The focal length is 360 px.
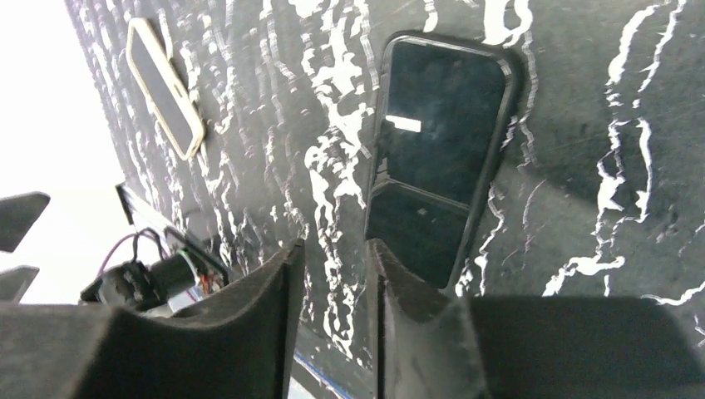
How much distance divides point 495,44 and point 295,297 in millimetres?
144

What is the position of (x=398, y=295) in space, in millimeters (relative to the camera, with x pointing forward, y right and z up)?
(85, 11, -22)

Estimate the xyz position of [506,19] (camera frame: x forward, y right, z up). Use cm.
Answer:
(16.0, 6.9, 8.2)

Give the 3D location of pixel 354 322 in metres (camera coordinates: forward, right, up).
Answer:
(0.334, 0.001, -0.110)

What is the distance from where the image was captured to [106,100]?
60.0cm

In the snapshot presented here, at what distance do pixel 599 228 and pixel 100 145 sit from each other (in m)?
0.809

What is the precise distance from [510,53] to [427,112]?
4.9cm

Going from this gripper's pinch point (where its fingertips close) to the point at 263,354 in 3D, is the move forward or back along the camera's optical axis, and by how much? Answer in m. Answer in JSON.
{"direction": "back", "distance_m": 0.059}

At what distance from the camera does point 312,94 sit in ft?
0.860

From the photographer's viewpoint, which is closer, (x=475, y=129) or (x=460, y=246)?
(x=475, y=129)

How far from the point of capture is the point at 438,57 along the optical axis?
7.11 inches

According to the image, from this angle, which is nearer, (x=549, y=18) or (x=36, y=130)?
(x=549, y=18)

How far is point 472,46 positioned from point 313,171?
161 millimetres

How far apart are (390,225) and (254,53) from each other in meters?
0.176

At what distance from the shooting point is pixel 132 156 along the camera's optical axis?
0.615 m

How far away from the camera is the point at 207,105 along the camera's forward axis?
0.371 metres

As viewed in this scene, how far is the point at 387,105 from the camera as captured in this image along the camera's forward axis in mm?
214

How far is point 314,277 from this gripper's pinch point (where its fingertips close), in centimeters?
21.4

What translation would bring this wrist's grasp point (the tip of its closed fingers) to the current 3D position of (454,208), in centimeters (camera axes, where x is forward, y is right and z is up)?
(5.8, 6.6, 1.5)

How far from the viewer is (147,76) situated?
0.423m

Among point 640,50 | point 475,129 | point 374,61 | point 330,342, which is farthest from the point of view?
point 330,342

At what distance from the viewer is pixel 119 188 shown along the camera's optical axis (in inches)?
29.54

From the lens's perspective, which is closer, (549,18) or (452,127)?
(549,18)

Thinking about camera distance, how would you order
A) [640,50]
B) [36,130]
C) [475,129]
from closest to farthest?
[640,50] < [475,129] < [36,130]

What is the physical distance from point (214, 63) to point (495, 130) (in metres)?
0.272

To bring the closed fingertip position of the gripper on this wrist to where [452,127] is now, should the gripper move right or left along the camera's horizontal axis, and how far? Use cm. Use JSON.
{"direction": "right", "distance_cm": 6.0}

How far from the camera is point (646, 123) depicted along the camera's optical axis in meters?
0.141
